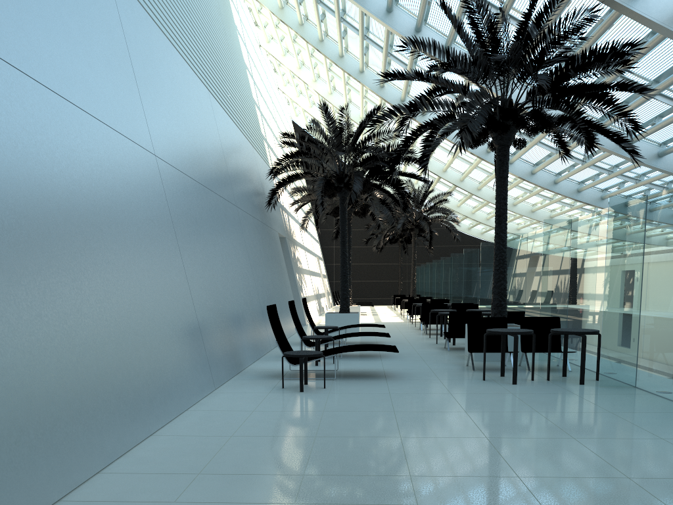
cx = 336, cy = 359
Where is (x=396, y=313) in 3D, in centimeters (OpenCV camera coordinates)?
(307, -231, 2928)

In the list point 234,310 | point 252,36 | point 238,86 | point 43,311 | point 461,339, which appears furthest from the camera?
point 252,36

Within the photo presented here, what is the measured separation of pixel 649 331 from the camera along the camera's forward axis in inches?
304

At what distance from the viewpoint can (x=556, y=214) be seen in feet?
89.5

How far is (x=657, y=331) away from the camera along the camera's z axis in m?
7.50

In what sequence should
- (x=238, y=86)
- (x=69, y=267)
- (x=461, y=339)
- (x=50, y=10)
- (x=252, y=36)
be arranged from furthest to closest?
(x=252, y=36) → (x=238, y=86) → (x=461, y=339) → (x=50, y=10) → (x=69, y=267)

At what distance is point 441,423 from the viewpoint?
608cm

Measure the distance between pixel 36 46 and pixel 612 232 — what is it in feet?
23.3

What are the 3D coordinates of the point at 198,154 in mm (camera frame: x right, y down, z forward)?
(-2457, -3627, 10175)

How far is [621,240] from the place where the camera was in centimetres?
786

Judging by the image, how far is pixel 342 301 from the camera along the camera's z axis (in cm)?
1716

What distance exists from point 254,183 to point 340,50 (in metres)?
8.77

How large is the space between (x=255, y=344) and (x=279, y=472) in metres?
7.15

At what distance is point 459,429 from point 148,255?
4.01m

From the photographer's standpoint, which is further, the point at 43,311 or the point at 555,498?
the point at 43,311

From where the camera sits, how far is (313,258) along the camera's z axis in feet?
104

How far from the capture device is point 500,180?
1107cm

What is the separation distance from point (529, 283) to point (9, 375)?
11768 millimetres

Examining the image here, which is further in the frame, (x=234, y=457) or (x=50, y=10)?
(x=50, y=10)

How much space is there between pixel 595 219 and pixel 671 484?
21.3 feet

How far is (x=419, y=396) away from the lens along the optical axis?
7.52 meters

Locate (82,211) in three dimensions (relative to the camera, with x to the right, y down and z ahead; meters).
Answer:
(-2.32, -1.35, 5.23)

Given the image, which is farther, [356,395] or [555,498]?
[356,395]
